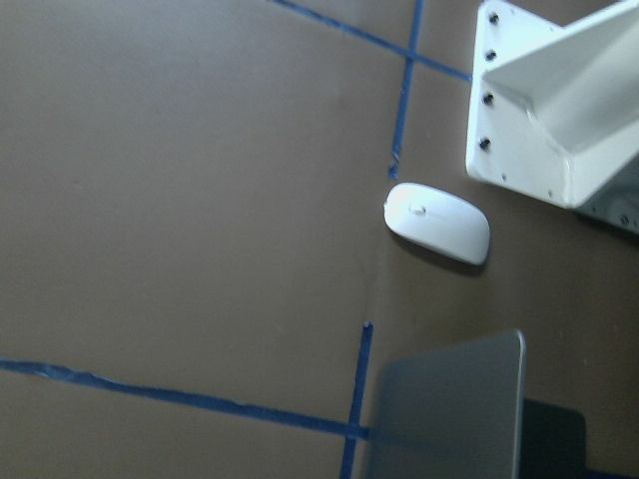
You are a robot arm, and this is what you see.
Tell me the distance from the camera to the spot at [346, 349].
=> 0.392 m.
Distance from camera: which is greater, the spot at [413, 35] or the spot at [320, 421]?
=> The spot at [413, 35].
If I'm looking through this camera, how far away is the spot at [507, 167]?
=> 0.494 m.
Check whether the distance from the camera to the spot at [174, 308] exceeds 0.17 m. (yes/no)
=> Yes.
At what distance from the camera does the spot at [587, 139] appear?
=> 0.498 m.
